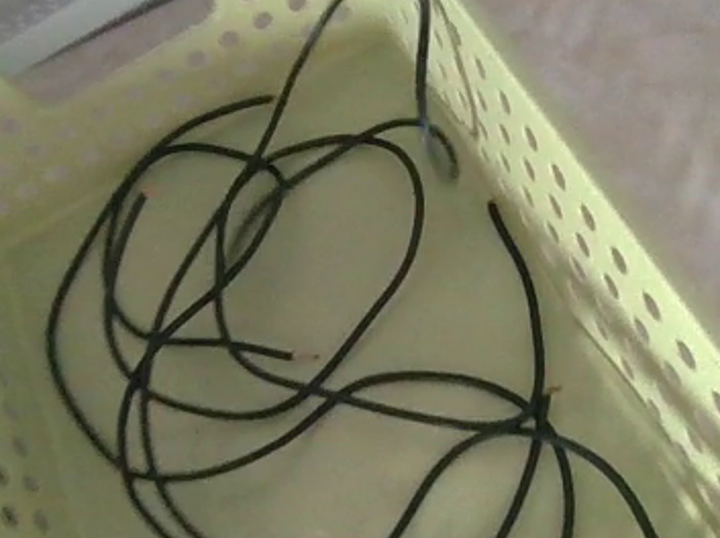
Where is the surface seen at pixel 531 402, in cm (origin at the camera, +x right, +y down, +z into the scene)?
(5.6, 4.4, 26.2)

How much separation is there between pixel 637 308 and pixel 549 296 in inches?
2.47

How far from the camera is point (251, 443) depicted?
279 mm

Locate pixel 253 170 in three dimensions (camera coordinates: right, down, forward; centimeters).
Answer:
(-4.2, -3.9, 32.4)

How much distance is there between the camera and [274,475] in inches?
10.75

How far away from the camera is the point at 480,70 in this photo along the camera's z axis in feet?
0.807

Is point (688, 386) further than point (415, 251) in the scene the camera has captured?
No

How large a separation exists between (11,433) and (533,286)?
0.190 metres

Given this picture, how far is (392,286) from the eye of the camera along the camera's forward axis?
0.289 meters

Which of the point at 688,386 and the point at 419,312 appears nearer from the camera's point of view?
the point at 688,386

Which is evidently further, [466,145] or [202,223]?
[202,223]

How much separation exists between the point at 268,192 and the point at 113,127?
0.220ft

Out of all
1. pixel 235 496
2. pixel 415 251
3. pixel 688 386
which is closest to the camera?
pixel 688 386

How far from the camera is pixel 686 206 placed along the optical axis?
0.286 meters

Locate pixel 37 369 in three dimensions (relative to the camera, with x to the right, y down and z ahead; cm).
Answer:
(-12.7, 4.0, 31.0)

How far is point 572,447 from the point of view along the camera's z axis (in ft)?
0.811

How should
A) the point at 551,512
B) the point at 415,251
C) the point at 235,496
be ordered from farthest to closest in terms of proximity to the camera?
the point at 415,251 > the point at 235,496 > the point at 551,512

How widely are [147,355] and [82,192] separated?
0.305 ft

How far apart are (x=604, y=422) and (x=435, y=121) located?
0.130 metres

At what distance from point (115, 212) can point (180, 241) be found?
3.3 cm

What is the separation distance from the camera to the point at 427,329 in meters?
0.283

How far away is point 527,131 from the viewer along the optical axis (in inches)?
9.19

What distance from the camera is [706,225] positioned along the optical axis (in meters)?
0.281
